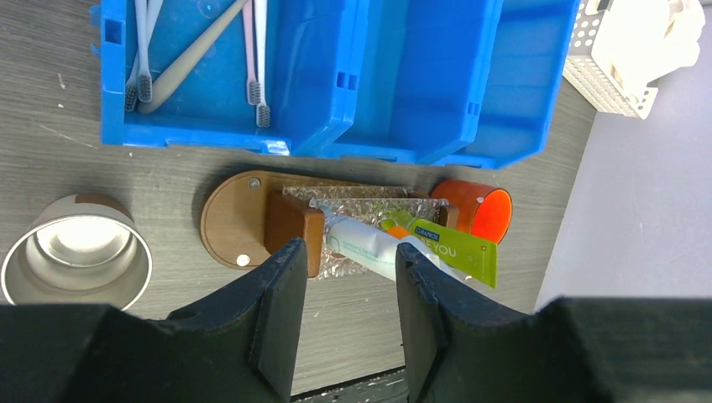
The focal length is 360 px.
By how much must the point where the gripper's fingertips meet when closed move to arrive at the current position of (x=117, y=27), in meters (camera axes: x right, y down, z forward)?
(-0.122, -0.110, 0.038)

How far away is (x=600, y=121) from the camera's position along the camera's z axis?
757mm

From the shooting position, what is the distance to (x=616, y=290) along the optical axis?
716 mm

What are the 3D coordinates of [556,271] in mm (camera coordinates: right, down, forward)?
(447, 151, 803)

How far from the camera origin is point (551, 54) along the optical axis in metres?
0.43

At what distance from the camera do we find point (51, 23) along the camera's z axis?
0.25 meters

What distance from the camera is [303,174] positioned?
39.5 cm

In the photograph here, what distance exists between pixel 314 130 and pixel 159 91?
127mm

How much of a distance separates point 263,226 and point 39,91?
7.72 inches

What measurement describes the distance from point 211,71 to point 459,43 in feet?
0.78

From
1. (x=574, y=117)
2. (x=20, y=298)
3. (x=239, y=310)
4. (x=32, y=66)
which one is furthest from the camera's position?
(x=574, y=117)

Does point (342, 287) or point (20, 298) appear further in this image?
point (342, 287)

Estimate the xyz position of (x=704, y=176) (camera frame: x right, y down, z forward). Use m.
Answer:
(0.614, -0.048, 0.631)

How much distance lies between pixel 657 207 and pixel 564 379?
843mm

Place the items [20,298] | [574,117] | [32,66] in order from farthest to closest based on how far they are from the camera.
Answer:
[574,117]
[32,66]
[20,298]

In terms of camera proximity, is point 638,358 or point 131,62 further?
point 131,62

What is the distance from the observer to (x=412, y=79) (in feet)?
1.34

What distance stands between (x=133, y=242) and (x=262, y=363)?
0.860 ft

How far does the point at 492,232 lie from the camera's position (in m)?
0.51

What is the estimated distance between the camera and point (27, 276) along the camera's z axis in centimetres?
24.0

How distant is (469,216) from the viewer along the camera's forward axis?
0.46 m

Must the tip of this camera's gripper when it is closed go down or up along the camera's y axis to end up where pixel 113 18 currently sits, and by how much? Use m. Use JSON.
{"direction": "up", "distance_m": 0.113}

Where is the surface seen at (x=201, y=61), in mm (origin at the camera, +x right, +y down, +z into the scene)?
(-132, -121, 307)

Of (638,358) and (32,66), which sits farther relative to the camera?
(32,66)

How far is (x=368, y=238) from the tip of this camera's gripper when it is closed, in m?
0.14

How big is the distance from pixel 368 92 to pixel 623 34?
0.46 m

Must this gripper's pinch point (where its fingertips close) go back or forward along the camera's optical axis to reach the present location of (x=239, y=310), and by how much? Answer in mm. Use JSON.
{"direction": "back", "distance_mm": 75}
